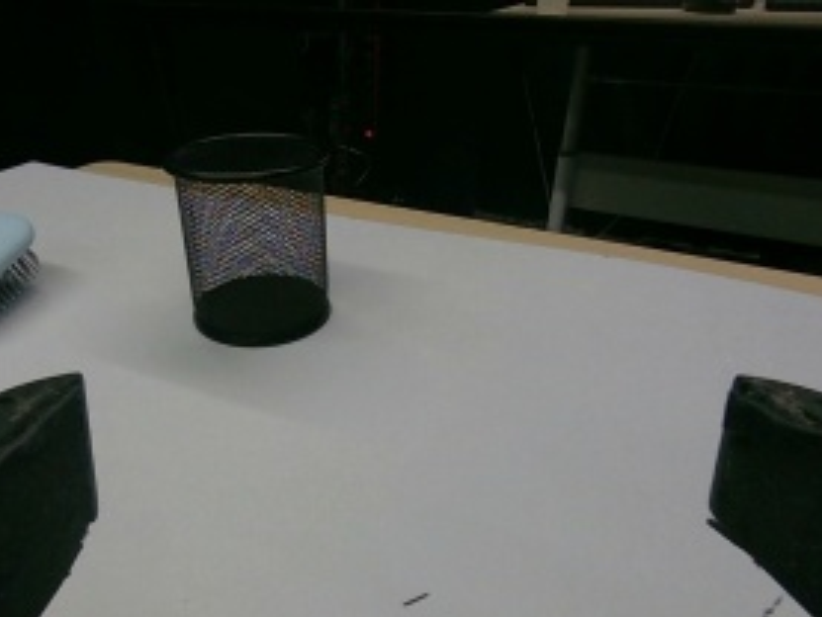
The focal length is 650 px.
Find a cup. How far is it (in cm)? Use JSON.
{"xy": [250, 176], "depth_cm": 31.0}
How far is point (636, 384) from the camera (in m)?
0.326
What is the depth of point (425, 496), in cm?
26.2
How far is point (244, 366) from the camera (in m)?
0.347
